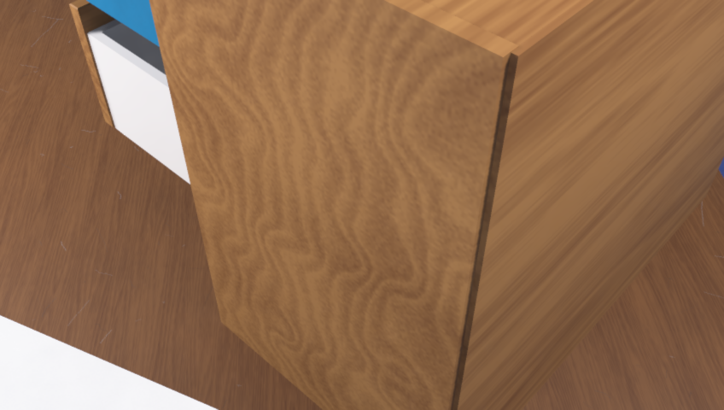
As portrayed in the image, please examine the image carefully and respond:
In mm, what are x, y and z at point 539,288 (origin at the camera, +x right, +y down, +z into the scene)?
(113, 53, 489)

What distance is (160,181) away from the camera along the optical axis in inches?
32.89

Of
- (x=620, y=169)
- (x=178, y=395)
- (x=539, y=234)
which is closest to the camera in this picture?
(x=178, y=395)

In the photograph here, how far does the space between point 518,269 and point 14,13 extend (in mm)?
911

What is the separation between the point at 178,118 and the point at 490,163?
270 millimetres

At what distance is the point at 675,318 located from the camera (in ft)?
2.322

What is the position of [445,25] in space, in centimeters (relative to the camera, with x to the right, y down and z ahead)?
(3.4, -7.2, 30.9)

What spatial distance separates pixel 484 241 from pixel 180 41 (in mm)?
227

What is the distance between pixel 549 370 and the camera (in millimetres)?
647

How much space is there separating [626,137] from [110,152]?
1.968 ft

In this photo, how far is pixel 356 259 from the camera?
461 mm

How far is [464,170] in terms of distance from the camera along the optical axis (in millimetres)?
346

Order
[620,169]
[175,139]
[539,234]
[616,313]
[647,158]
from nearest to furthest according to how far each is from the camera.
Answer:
1. [539,234]
2. [620,169]
3. [647,158]
4. [175,139]
5. [616,313]

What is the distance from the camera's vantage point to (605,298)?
2.222 feet

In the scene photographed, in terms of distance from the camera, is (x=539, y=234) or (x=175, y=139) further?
(x=175, y=139)

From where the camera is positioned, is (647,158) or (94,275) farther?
(94,275)

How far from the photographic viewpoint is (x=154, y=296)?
0.726 m

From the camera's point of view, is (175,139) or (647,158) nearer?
(647,158)

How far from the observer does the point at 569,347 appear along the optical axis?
26.05 inches

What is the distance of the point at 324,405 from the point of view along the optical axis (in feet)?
2.083

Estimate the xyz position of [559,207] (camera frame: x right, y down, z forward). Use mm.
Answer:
(112, 2, 436)

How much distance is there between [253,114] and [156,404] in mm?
172

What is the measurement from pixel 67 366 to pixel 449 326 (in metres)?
0.205
